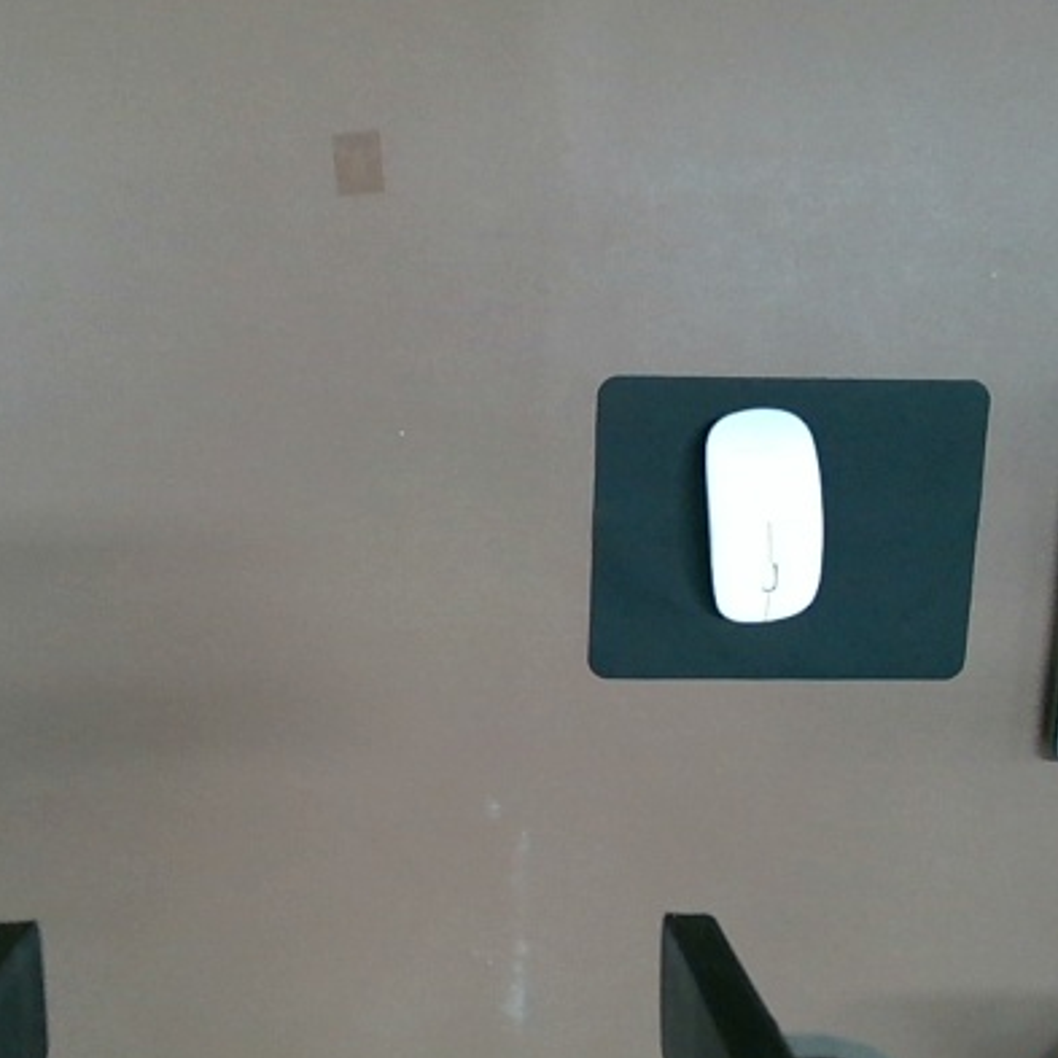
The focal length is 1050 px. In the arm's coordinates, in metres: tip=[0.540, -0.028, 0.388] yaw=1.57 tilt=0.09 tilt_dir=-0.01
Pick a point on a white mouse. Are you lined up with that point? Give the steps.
White mouse: pixel (765, 475)
Where the gripper would land: (404, 525)
Error right in the picture ≈ 0.185 m
Error up in the picture ≈ 0.024 m
Picture right, in the arm's axes = (cos(yaw), sin(yaw)) = (cos(1.57), sin(1.57)) = (0.001, 1.000)
Picture up, in the arm's axes = (-sin(yaw), cos(yaw)) = (-1.000, 0.001)
Move = error right × picture right + error up × picture up = 0.185 × (0.001, 1.000) + 0.024 × (-1.000, 0.001) = (-0.024, 0.185) m
New position = tip + move = (0.540, -0.028) + (-0.024, 0.185) = (0.516, 0.157) m
Length of the move = √((-0.024)² + 0.185²) = 0.187 m
Lined up (within 0.02 m)? 0.187 ≥ 0.02, so no
